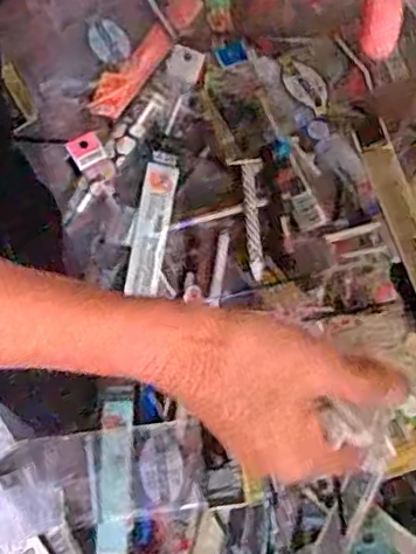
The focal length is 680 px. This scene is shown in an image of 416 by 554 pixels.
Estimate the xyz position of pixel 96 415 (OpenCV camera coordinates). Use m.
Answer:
(-0.082, 0.101, 0.501)

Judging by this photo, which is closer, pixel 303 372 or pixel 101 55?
pixel 303 372

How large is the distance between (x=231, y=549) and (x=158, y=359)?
0.863 feet

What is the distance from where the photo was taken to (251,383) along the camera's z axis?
0.909 ft

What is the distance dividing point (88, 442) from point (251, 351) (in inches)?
10.07

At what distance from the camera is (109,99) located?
0.550 m

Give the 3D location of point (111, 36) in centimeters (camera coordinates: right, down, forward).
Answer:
(-8.2, -20.4, 57.3)

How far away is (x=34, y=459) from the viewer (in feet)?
1.611

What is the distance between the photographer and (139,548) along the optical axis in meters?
0.486

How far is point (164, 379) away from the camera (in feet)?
0.934

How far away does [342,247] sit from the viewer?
1.761ft

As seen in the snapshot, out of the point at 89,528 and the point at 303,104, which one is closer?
the point at 89,528

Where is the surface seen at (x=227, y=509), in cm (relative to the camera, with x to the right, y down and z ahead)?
(1.4, 16.3, 48.3)

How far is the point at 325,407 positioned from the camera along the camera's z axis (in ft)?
0.983

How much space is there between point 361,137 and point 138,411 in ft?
0.918

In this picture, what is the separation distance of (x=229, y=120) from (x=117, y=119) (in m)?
0.091

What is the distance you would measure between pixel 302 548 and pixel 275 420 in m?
0.237

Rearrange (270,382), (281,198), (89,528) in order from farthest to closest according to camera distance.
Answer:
1. (281,198)
2. (89,528)
3. (270,382)

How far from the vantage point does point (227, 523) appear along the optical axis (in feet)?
1.609

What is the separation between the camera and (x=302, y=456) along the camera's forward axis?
11.50 inches

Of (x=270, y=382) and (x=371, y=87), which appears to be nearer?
(x=270, y=382)

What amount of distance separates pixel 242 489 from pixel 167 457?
58 mm

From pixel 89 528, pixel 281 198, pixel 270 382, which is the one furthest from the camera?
pixel 281 198
